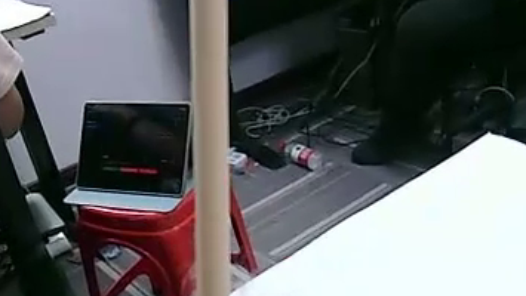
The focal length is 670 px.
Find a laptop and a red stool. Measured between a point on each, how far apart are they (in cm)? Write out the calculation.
Laptop: at (134, 142), depth ≈ 134.5 cm
Red stool: at (160, 239), depth ≈ 130.3 cm
Offset across the image ≈ 20.2 cm
Depth offset = 134.5 − 130.3 = 4.2 cm
Total distance = √(offset across the image² + depth offset²) = √(20.2² + 4.2²) = 20.6 cm
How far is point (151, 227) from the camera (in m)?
1.298
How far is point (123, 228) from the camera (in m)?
1.326
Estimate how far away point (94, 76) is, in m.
2.147
